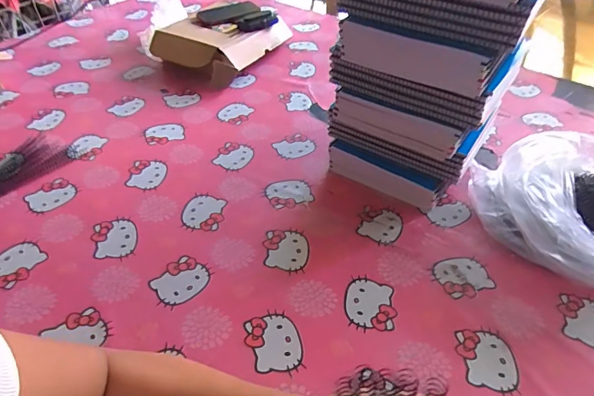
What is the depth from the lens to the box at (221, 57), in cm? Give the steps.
Edges: (151, 37), (291, 38)
True size across the view: about 36.3 cm
Size in the image = sqrt((291 - 151)^2 + (38 - 37)^2) = 140 px
Focal length: about 410 px
Distance from the camera = focal length * true size / size in the image = 410 * 36.3 / 140 = 106.3 cm
